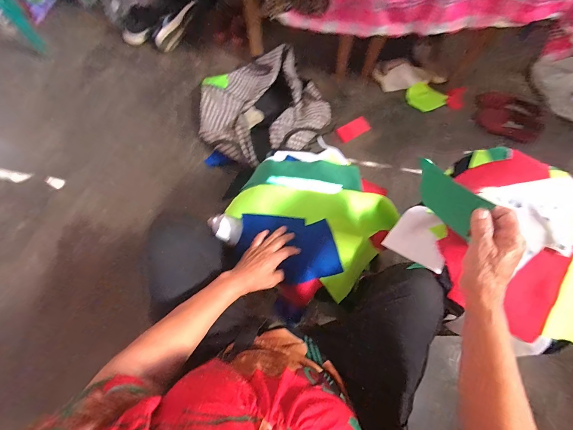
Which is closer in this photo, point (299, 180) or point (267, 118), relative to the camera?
point (299, 180)

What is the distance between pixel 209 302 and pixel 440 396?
427mm

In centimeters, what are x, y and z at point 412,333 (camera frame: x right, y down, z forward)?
(22.4, 21.1, 48.3)

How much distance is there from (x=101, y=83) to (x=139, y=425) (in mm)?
1377

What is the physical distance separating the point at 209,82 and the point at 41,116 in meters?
0.727

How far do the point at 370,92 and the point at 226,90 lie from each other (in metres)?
0.600

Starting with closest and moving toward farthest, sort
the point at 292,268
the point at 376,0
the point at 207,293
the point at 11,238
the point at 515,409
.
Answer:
the point at 515,409
the point at 207,293
the point at 292,268
the point at 376,0
the point at 11,238

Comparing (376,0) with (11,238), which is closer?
(376,0)

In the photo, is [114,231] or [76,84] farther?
[76,84]

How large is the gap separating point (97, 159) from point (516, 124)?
1649mm

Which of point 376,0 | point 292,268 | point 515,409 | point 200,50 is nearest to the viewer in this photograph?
point 515,409

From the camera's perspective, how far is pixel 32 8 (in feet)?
3.515

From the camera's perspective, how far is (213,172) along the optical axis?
1.008 meters

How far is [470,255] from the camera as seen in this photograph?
1.121 ft

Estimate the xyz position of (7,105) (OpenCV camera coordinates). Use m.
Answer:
(-1.140, -0.446, 1.115)

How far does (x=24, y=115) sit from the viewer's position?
1.137 metres

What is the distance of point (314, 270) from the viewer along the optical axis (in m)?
0.605

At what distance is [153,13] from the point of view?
1.131 meters

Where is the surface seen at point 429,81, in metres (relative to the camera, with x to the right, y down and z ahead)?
(0.600, -0.562, 1.144)

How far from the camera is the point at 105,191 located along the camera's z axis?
3.347 feet

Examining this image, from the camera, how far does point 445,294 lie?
0.468m

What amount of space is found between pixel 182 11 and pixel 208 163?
2.182 feet

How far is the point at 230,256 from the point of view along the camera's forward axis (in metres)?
0.644
